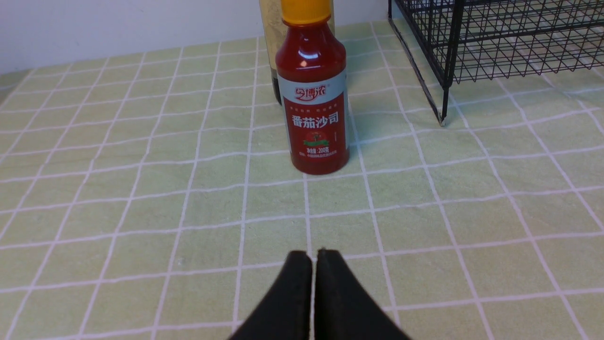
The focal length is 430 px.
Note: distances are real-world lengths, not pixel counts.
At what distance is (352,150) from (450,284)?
0.470 ft

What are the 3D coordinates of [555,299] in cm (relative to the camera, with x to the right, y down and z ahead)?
(14.6, 7.2, 24.9)

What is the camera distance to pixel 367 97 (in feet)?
1.387

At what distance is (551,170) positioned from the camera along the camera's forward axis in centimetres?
32.6

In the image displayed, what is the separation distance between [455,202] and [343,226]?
3.32 inches

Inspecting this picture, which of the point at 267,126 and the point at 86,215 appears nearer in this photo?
the point at 86,215

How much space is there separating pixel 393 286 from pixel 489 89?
0.807ft

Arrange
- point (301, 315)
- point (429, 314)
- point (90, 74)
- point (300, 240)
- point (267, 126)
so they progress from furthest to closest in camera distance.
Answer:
1. point (90, 74)
2. point (267, 126)
3. point (300, 240)
4. point (429, 314)
5. point (301, 315)

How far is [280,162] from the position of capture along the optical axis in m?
0.364

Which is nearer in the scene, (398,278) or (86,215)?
(398,278)

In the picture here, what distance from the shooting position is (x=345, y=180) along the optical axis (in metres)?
0.339

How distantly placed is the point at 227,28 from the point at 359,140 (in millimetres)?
267

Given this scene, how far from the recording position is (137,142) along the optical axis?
404mm

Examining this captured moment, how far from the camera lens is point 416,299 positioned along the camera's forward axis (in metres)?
0.257

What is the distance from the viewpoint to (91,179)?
1.209 ft

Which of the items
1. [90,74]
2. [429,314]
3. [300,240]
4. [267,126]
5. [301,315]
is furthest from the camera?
[90,74]

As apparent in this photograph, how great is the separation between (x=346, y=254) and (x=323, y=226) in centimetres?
2.9

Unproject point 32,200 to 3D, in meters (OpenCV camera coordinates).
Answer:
(-0.224, 0.021, 0.354)

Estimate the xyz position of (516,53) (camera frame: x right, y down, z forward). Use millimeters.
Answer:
(227, -130, 458)

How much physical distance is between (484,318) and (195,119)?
309 millimetres

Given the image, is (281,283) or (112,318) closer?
(281,283)

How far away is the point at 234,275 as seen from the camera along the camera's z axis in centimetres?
28.1

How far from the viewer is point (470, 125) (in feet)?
1.233
